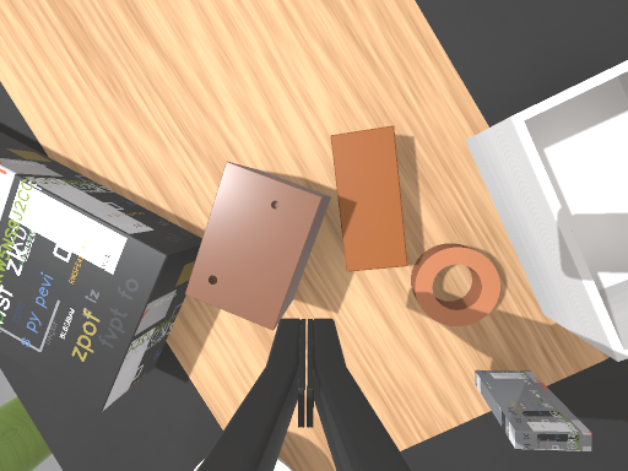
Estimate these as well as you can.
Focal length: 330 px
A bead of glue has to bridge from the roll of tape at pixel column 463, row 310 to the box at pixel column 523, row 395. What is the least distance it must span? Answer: 4.4 centimeters
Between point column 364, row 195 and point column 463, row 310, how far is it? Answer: 10.4 centimeters
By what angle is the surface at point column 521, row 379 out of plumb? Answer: 0 deg
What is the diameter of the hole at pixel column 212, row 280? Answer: 0.6 centimeters
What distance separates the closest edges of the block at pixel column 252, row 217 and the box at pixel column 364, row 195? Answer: 0.6 centimeters
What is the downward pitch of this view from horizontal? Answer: 80 deg
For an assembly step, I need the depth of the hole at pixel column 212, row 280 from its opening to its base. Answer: 0.6 centimeters
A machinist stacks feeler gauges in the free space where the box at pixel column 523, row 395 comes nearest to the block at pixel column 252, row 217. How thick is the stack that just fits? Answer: 14.7 centimeters
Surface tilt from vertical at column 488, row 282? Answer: 89 deg
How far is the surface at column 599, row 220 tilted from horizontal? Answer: 0 deg
